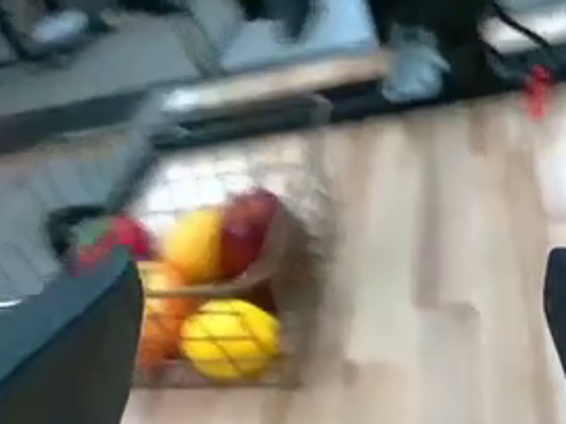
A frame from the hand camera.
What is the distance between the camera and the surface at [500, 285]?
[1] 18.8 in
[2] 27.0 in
[1]
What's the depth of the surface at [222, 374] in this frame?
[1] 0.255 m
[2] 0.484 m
[2]
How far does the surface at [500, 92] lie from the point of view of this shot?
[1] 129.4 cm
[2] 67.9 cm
[2]
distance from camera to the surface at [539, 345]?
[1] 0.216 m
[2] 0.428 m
[2]
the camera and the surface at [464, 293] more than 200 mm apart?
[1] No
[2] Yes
[2]
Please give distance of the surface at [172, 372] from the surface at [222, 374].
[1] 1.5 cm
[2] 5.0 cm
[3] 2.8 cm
[2]
